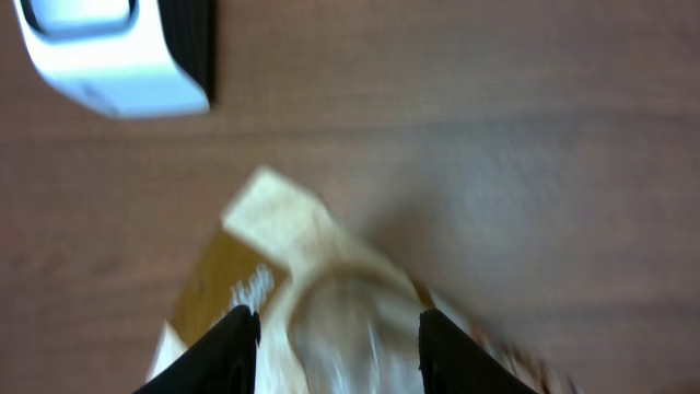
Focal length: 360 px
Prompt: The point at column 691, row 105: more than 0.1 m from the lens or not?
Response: yes

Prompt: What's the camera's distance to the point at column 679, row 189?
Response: approximately 0.18 m

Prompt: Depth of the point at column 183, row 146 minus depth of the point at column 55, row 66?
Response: approximately 0.05 m

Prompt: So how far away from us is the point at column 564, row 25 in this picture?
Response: approximately 0.20 m

